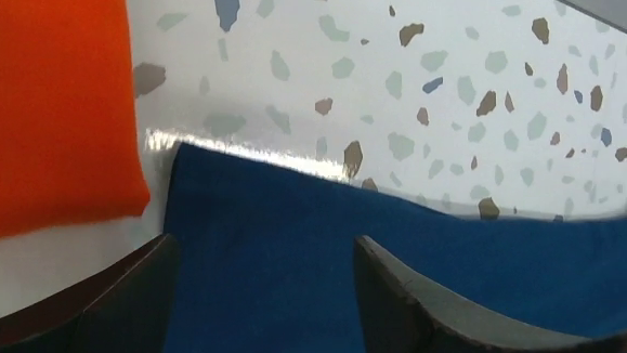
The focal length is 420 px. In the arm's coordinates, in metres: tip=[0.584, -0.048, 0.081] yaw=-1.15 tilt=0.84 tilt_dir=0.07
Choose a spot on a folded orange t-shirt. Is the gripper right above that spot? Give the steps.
Folded orange t-shirt: pixel (31, 63)
Going straight down, the gripper lands at: (223, 217)
Gap right in the picture ≈ -0.069 m
Gap up in the picture ≈ 0.057 m
Picture right, in the arm's axes = (cos(yaw), sin(yaw)) = (cos(-1.15), sin(-1.15)) = (0.408, -0.913)
Picture up, in the arm's axes = (-sin(yaw), cos(yaw)) = (0.913, 0.408)
Move = gap right × picture right + gap up × picture up = -0.069 × (0.408, -0.913) + 0.057 × (0.913, 0.408) = (0.024, 0.086) m
Target = tip + move = (0.584, -0.048) + (0.024, 0.086) = (0.608, 0.038) m
Length of the move = √(0.024² + 0.086²) = 0.089 m
Lined up (within 0.02 m)? 0.089 ≥ 0.02, so no
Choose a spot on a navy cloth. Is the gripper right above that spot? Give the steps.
Navy cloth: pixel (475, 258)
Going straight down, the gripper lands at: (223, 217)
Gap right in the picture ≈ 0.168 m
Gap up in the picture ≈ -0.038 m
Picture right, in the arm's axes = (cos(yaw), sin(yaw)) = (cos(-1.15), sin(-1.15)) = (0.408, -0.913)
Picture up, in the arm's axes = (-sin(yaw), cos(yaw)) = (0.913, 0.408)
Move = gap right × picture right + gap up × picture up = 0.168 × (0.408, -0.913) + (-0.038) × (0.913, 0.408) = (0.034, -0.169) m
Target = tip + move = (0.584, -0.048) + (0.034, -0.169) = (0.618, -0.217) m
Length of the move = √(0.034² + (-0.169)²) = 0.172 m
Lined up (within 0.02 m)? 0.172 ≥ 0.02, so no
